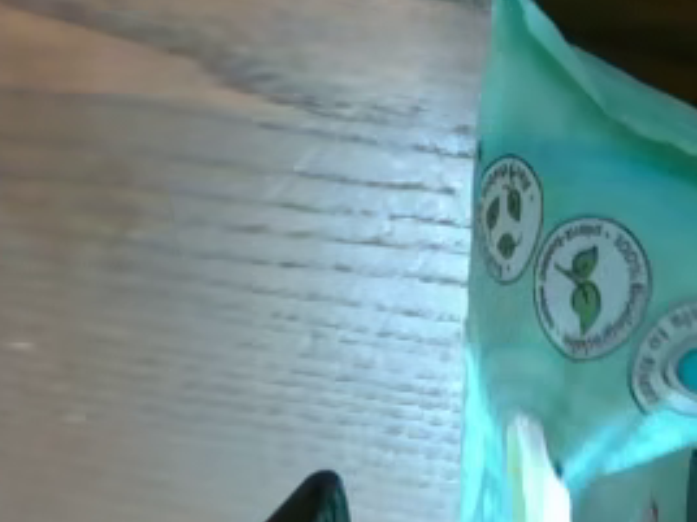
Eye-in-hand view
What's nearer the camera in this picture, the surface at (589, 107) or the surface at (53, 133)?
=> The surface at (589, 107)
Estimate, in the real 3D scene, the distance from the surface at (630, 6) to the surface at (560, 245). Use metres.
=> 0.038 m
How far from the surface at (516, 255) is the surface at (659, 393)? Use metres.
=> 0.021 m
Tell me which of the surface at (659, 393) and the surface at (630, 6) is more distant from the lens.
=> The surface at (630, 6)
